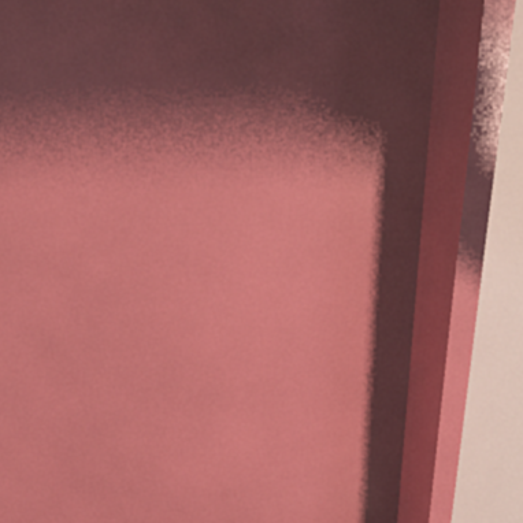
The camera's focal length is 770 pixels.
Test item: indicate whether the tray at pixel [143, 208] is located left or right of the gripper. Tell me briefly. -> From what I can see, left.
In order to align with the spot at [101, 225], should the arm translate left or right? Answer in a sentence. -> For the spot at [101, 225], it's left.
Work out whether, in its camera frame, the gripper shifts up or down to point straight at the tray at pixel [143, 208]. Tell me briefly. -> Looks like up.
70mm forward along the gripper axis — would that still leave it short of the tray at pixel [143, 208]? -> yes
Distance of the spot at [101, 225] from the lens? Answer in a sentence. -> The camera is 187mm from the spot at [101, 225].
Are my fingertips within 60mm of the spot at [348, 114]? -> no
